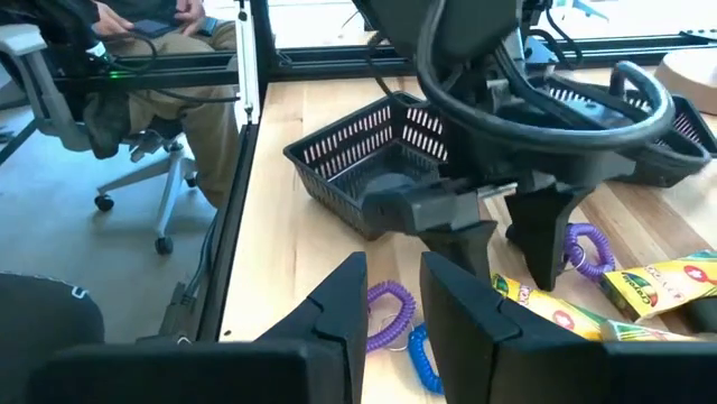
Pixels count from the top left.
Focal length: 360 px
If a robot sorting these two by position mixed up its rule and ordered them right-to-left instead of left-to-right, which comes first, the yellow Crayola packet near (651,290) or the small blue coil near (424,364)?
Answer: The yellow Crayola packet.
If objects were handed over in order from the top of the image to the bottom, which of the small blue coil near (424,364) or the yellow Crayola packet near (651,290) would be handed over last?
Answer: The small blue coil.
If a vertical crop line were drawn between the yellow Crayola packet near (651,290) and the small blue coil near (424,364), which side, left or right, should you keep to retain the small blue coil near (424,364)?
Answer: Left.
